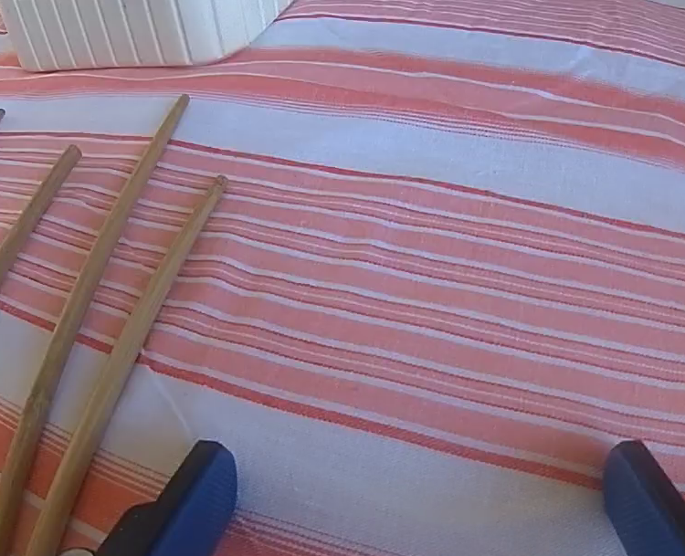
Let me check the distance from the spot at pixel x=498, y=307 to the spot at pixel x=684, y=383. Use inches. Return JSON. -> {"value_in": 2.0}
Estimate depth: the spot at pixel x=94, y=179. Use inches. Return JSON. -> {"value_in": 7.5}
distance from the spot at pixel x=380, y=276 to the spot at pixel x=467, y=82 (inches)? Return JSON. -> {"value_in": 4.0}
